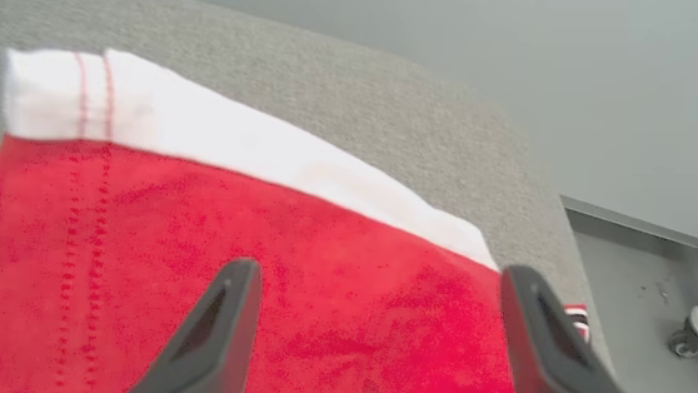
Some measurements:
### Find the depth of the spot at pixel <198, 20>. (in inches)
It's roughly 11.6 inches from the lens.

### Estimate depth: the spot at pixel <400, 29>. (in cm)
I'd say 63.2 centimetres.

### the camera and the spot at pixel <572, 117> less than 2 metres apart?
yes

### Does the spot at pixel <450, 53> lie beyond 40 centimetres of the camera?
yes

